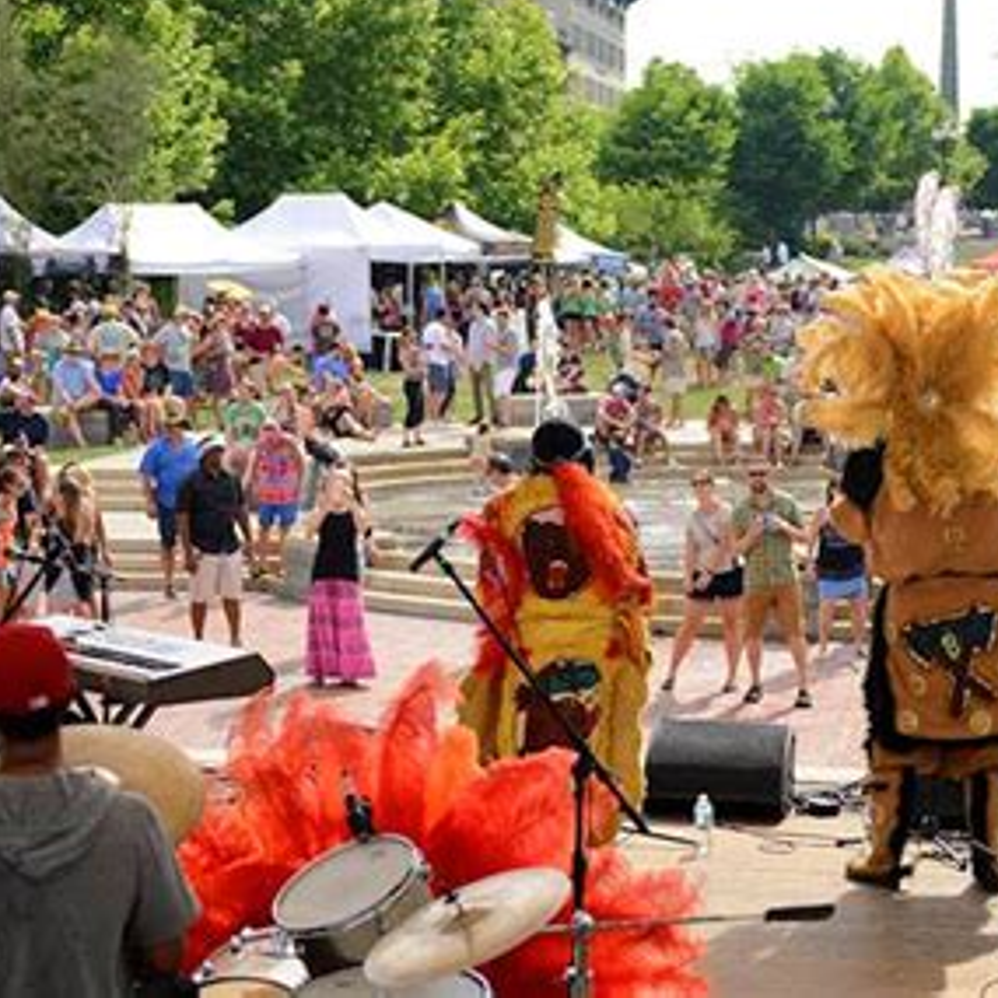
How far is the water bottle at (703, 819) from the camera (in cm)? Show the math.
Opposite edges: (701, 793), (704, 852)
Physical size across the view: about 23.7 cm
Apparent size = sqrt((704 - 701)^2 + (852 - 793)^2) = 59 px
Focal length: about 2320 px
Distance = focal length * physical size / apparent size = 2320 * 23.7 / 59 = 931.9 cm
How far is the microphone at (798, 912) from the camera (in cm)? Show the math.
Opposite edges: (761, 915), (835, 911)
Physical size across the view: about 18.1 cm
Apparent size = sqrt((835 - 761)^2 + (915 - 911)^2) = 74 px
Distance = focal length * physical size / apparent size = 2320 * 18.1 / 74 = 567.5 cm
